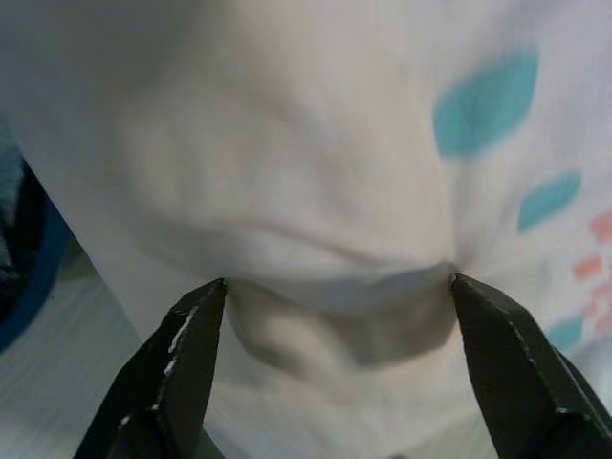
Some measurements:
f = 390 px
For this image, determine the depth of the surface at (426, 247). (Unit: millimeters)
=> 94 mm
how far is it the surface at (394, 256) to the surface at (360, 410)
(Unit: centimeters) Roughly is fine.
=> 6 cm
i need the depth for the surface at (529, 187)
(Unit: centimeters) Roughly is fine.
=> 10 cm
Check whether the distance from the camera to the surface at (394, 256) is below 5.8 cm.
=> no
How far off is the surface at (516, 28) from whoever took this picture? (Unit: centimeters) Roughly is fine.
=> 8 cm
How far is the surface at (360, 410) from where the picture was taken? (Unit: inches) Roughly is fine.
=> 5 in
